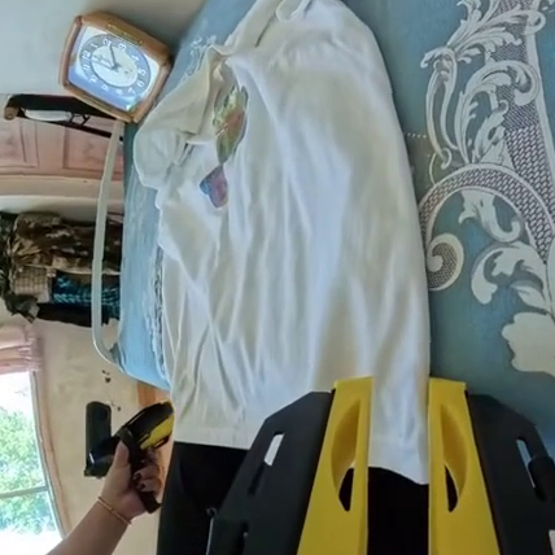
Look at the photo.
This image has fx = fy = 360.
### Which has the larger distance to the camera, the surface at (79, 479) or the surface at (445, 330)?
surface at (79, 479)

### What distance is the surface at (472, 206) from the camera at, in cm?
17.6

### the depth at the surface at (449, 283), in cm?
17.9

### Does the surface at (431, 186) or the surface at (486, 164) sit farther from the camera?
surface at (431, 186)

